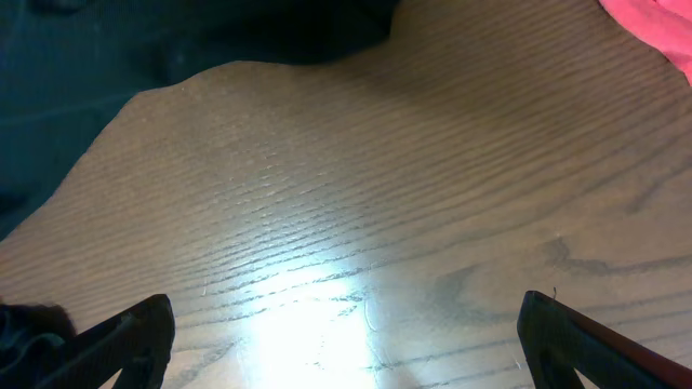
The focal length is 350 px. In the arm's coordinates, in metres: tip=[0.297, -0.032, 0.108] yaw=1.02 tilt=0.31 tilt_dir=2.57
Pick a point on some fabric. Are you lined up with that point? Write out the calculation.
Fabric: at (90, 52)
Going straight down, the gripper lands at: (342, 226)
Offset right in the image ≈ -0.145 m
Offset up in the image ≈ 0.102 m
Image right, in the arm's axes = (cos(yaw), sin(yaw)) = (cos(1.02), sin(1.02)) = (0.523, 0.852)
Image up, in the arm's axes = (-sin(yaw), cos(yaw)) = (-0.852, 0.523)
Move = offset right × image right + offset up × image up = -0.145 × (0.523, 0.852) + 0.102 × (-0.852, 0.523) = (-0.163, -0.070) m
New position = tip + move = (0.297, -0.032) + (-0.163, -0.070) = (0.134, -0.102) m
Distance to move = √((-0.163)² + (-0.070)²) = 0.177 m
Lined up (within 0.02 m)? 0.177 ≥ 0.02, so no
